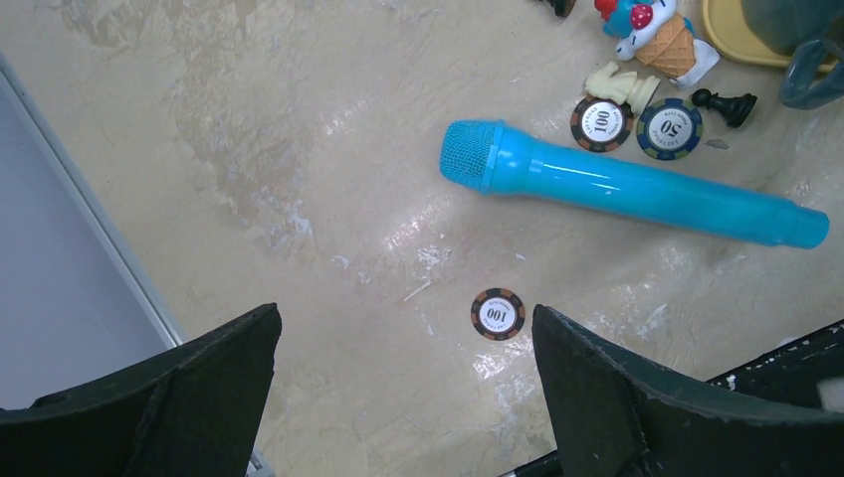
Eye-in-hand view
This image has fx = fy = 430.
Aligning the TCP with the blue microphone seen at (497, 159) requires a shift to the right.
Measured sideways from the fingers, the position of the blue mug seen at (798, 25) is 8.4 inches right.
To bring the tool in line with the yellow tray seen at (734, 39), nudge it right.
